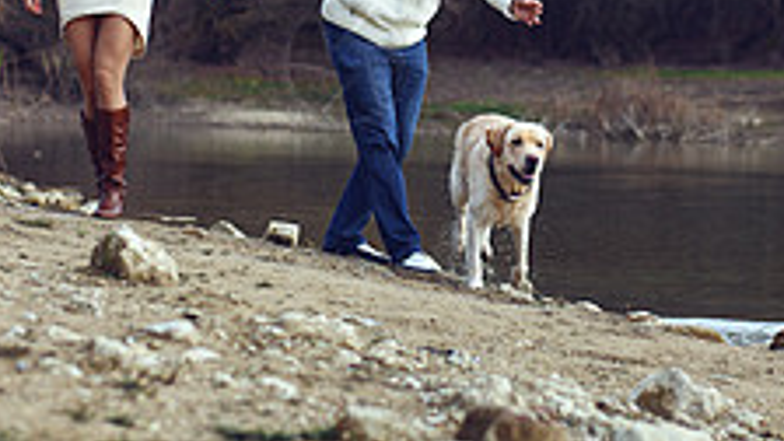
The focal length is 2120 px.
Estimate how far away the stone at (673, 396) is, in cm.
657.4
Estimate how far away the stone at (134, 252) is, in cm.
730.9
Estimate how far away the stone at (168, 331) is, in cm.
616.8
